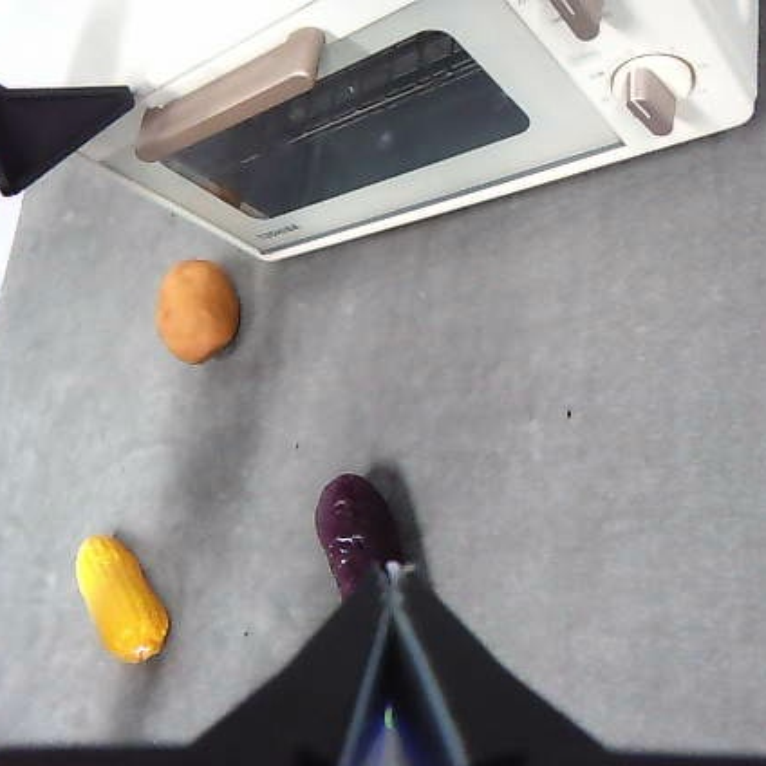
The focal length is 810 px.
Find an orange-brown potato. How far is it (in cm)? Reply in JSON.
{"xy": [197, 309], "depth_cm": 62.8}
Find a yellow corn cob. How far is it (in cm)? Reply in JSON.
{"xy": [121, 600], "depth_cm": 60.9}
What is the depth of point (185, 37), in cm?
40.9
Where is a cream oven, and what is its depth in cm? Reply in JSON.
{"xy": [401, 129], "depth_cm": 44.6}
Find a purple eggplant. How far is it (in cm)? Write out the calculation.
Pixel: (354, 528)
Opposite edges: (322, 545), (394, 517)
Apparent size = √((394 − 322)² + (545 − 517)²) = 77 px
Physical size ≈ 4.8 cm
Depth = focal length × physical size / apparent size = 810 × 4.8 / 77 = 50.5 cm
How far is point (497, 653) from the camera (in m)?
0.443
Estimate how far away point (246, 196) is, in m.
0.545
